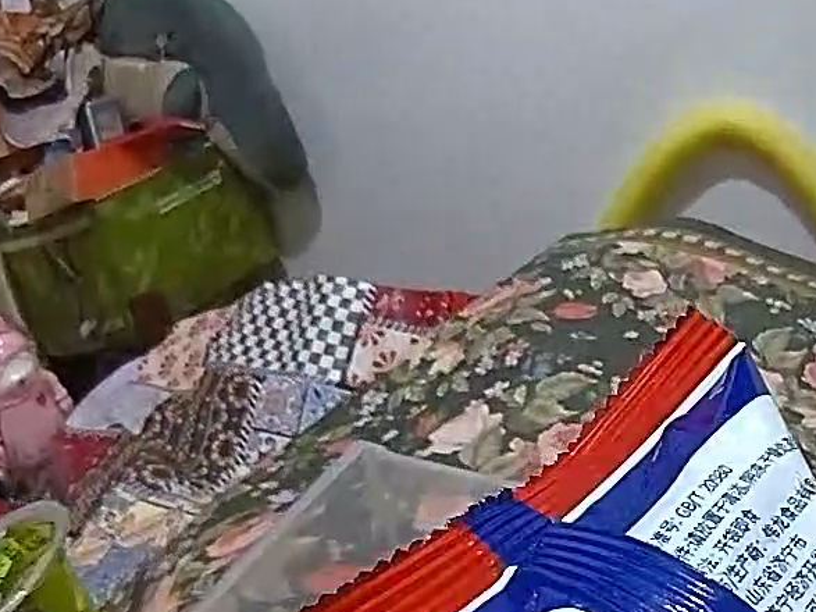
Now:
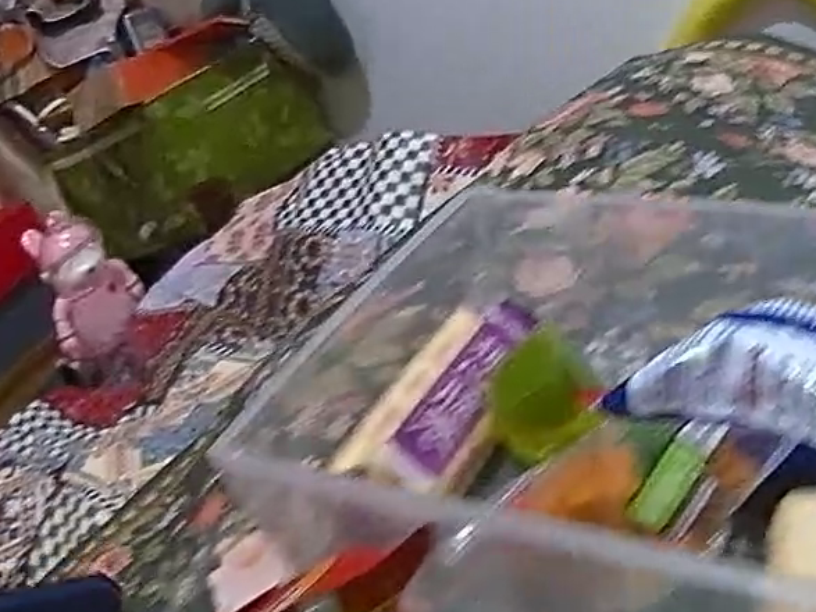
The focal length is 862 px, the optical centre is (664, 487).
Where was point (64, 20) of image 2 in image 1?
[28, 97]
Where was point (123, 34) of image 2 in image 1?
[83, 122]
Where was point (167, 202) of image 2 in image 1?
[108, 304]
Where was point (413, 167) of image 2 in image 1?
[345, 316]
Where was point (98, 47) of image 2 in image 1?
[57, 133]
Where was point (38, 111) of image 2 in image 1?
out of view
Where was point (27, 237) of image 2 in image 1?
out of view
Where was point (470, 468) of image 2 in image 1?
out of view
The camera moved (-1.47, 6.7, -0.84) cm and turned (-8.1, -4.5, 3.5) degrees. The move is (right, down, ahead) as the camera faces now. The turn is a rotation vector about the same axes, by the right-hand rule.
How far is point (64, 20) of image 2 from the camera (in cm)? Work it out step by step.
In image 1: (28, 97)
Lens distortion: too large to triangulate
Estimated depth ≈ 125.2 cm
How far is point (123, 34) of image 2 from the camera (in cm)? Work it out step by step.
In image 1: (83, 122)
Lens distortion: too large to triangulate
Estimated depth ≈ 125.8 cm
